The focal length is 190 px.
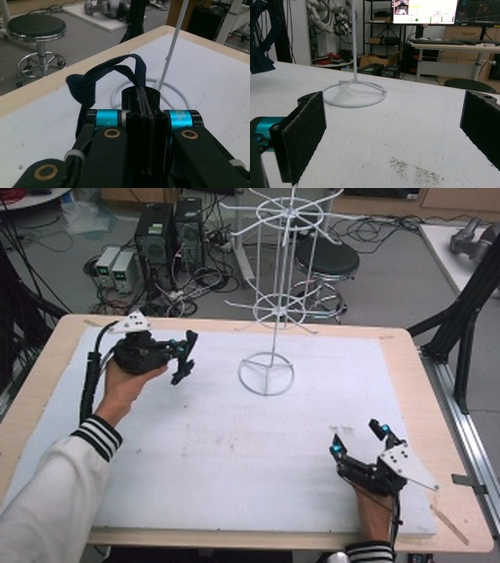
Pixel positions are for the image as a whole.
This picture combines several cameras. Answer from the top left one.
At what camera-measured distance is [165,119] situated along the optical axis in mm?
82

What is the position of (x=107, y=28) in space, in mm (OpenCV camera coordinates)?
(-191, -717, 2114)

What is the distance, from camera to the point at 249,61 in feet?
1.77

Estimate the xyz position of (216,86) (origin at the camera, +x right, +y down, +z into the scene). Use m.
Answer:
(0.188, -0.016, 0.402)

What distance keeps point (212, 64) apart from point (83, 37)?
1666mm

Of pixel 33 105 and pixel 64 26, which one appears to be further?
pixel 64 26

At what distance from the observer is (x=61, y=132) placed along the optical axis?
27.3 cm

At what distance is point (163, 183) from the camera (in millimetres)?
82

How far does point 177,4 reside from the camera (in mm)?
2061

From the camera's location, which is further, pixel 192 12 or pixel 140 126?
pixel 192 12

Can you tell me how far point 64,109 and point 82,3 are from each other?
2749 millimetres

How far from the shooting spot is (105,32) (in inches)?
82.31

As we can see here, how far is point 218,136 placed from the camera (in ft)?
0.98

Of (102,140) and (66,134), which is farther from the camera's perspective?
(66,134)

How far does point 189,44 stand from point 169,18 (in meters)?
1.83

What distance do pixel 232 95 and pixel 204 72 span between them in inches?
3.16

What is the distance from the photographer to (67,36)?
193.0 cm

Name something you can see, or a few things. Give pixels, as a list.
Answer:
- dark blue strap (84, 89)
